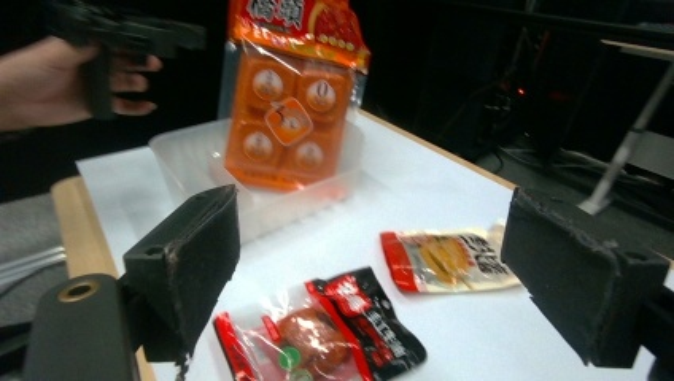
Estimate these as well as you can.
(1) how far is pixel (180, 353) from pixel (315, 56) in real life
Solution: 16.6 in
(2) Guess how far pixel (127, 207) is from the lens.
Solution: 17.4 in
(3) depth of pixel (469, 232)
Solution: 16.7 in
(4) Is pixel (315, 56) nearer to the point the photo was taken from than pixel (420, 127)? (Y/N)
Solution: Y
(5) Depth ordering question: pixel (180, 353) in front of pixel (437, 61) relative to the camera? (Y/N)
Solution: Y
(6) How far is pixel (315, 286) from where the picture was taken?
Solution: 13.2 in
